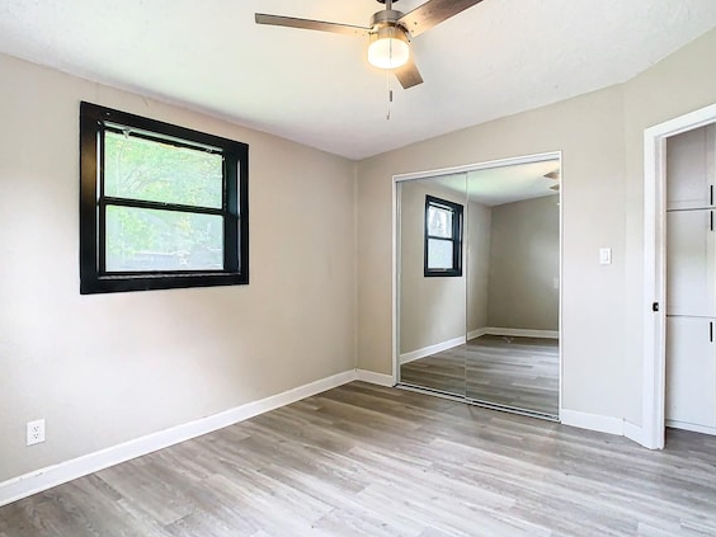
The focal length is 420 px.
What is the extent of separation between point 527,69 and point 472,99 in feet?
1.63

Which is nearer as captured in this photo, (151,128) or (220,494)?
(220,494)

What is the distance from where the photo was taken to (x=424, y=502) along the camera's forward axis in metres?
2.17

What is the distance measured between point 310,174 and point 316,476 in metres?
2.67

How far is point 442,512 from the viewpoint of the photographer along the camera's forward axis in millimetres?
2075

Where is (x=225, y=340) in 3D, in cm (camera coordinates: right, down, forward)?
(-104, 57, 328)

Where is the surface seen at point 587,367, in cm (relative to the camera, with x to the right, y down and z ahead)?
(176, 76, 317)

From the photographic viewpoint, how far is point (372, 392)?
13.4 ft

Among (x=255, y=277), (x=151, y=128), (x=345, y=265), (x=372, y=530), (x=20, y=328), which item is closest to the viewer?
(x=372, y=530)

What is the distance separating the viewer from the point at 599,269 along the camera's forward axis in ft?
10.2

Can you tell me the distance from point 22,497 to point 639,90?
4.52 metres

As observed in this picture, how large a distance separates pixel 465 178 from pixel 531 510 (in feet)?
9.04

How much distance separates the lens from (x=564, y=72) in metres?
2.78

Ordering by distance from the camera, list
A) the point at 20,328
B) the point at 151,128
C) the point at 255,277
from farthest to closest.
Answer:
the point at 255,277, the point at 151,128, the point at 20,328

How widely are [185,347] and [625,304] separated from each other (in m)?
3.20

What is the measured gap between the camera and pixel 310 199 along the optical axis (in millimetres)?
4024

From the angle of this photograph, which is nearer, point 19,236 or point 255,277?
point 19,236

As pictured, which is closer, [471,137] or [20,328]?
[20,328]

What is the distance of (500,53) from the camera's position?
98.2 inches

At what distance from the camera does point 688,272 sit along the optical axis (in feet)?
10.2

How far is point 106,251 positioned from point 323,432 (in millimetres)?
1941

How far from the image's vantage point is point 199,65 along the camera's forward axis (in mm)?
2459

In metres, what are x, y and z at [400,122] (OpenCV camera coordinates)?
(0.36, -1.23, 3.54)
